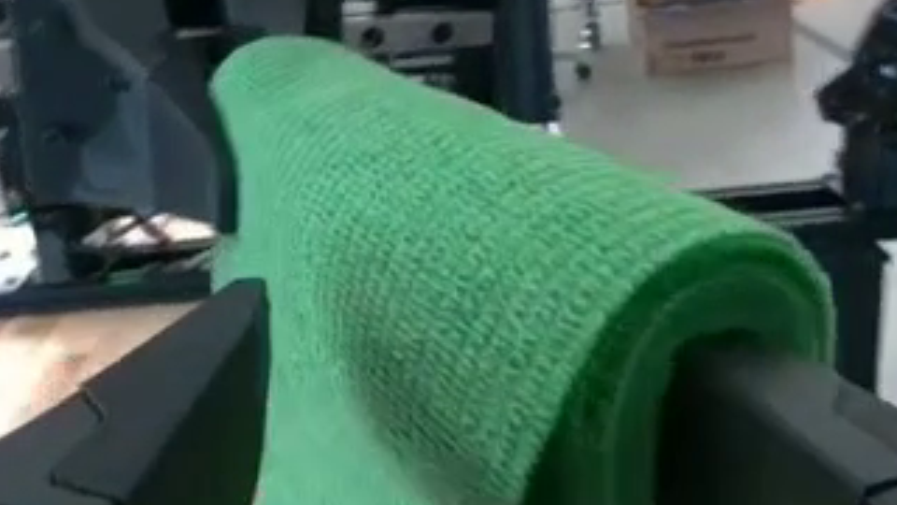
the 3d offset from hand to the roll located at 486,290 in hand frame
Looks like 0.4cm to the right, 1.1cm up and 1.5cm back.
